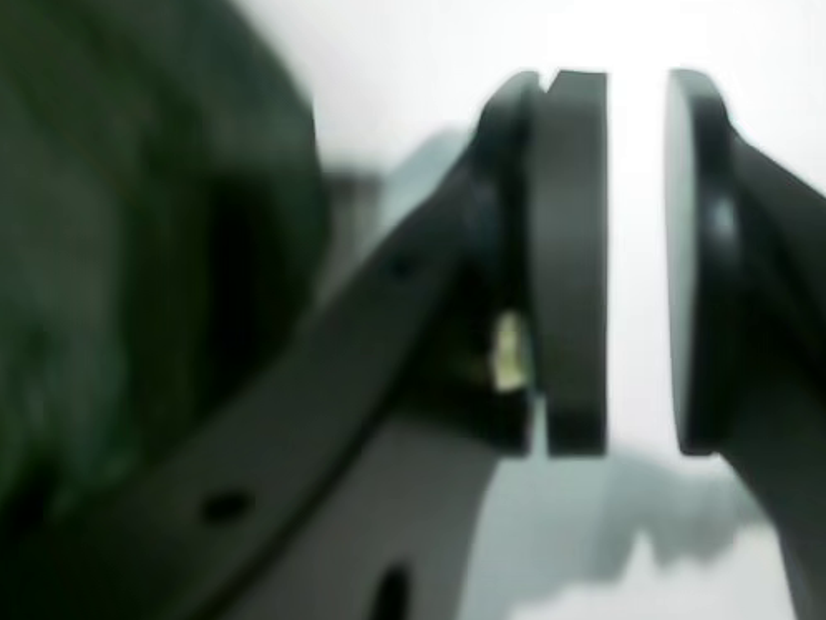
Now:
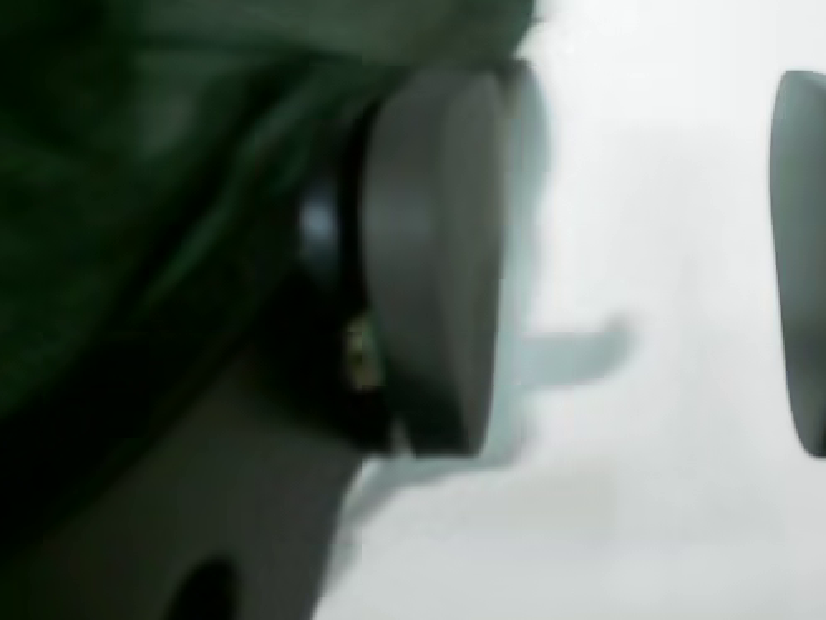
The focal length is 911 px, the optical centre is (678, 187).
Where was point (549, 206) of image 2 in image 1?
hidden
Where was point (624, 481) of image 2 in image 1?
out of view
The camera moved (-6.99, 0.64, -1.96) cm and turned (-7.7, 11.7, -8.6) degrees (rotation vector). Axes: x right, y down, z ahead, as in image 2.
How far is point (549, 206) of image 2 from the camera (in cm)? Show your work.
In image 1: hidden, so can't triangulate
Estimated depth ≈ 17.5 cm
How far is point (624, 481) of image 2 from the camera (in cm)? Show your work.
In image 1: out of view, so can't triangulate
Estimated depth ≈ 19.4 cm
